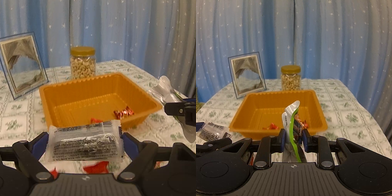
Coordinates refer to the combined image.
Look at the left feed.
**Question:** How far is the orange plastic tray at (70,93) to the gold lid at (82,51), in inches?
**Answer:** They're about 6.5 inches apart.

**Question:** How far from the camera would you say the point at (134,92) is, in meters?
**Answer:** I'd say 0.418 meters.

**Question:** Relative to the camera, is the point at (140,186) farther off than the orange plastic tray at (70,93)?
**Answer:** no

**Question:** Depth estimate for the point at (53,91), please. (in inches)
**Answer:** Estimated at 15.9 inches.

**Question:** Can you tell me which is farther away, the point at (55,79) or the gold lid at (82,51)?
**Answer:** The point at (55,79) is deeper.

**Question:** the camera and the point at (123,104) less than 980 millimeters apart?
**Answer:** yes

